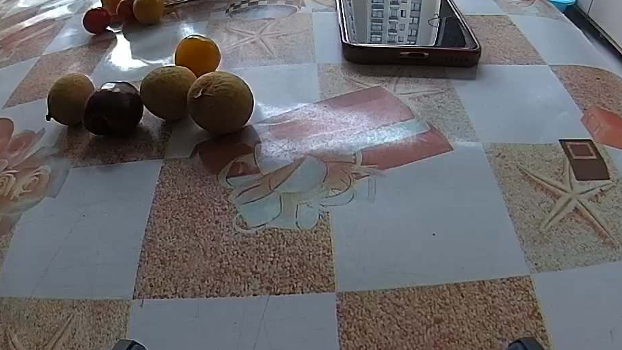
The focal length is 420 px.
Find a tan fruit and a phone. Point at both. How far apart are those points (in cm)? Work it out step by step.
Tan fruit: pixel (219, 100), depth ≈ 15.6 cm
Phone: pixel (396, 14), depth ≈ 21.9 cm
Offset in the image plane ≈ 11.1 cm
Depth offset = 21.9 − 15.6 = 6.3 cm
Distance = √(offset in the image plane² + depth offset²) = √(11.1² + 6.3²) = 12.8 cm
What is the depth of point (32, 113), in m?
0.190
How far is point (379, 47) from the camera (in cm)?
19.5
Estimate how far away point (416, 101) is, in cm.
18.2
